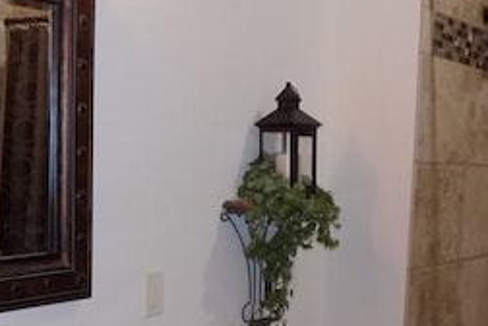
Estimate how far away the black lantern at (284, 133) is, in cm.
239.5
